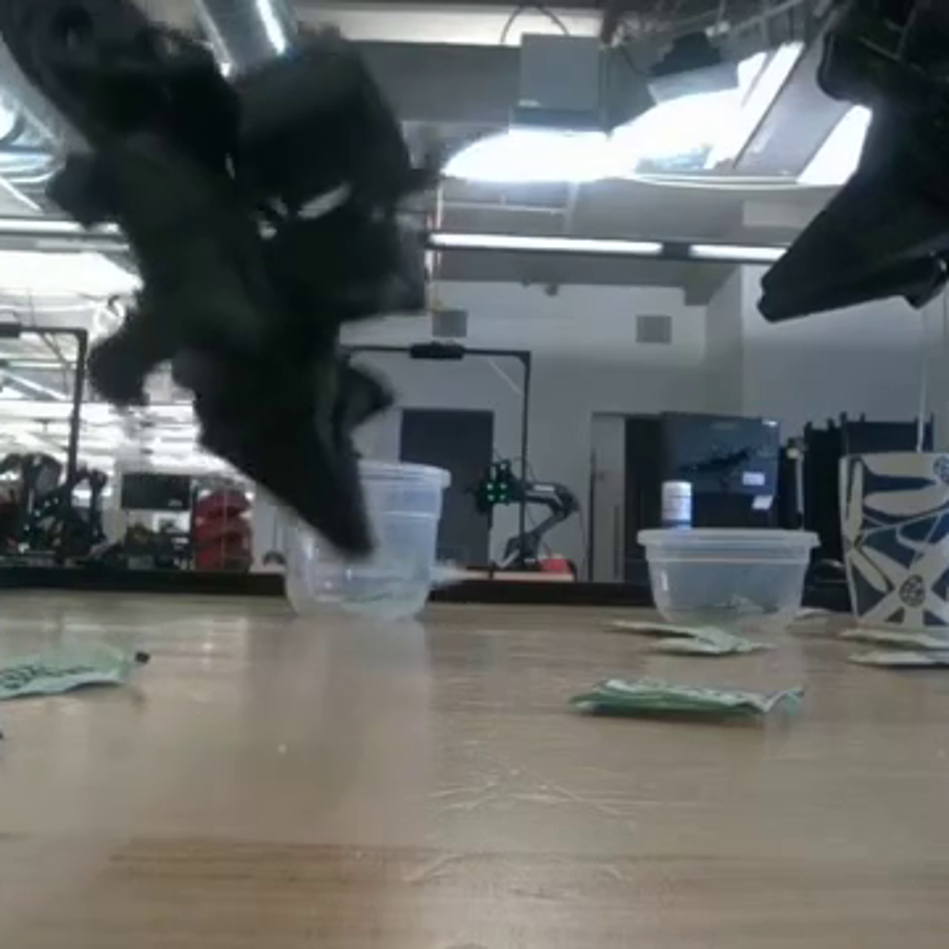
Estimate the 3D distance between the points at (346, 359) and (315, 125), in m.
0.110
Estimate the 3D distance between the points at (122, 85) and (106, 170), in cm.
3.6
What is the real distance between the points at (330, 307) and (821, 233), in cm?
20.4
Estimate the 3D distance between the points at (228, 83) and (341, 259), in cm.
10.6
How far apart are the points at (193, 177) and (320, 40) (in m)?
0.091
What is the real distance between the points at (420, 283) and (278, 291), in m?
0.062
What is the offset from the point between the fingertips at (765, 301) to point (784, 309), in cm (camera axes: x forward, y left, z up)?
0.9, -1.1, -0.2
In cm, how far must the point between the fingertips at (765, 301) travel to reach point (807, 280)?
2.5
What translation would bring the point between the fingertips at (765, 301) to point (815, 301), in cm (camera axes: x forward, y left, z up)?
0.7, -2.4, 0.1
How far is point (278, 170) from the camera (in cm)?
37.7
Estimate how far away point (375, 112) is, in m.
0.379
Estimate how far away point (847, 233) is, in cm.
33.5
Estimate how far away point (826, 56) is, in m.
0.372
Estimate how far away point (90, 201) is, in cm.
39.2
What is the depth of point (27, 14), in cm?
36.7
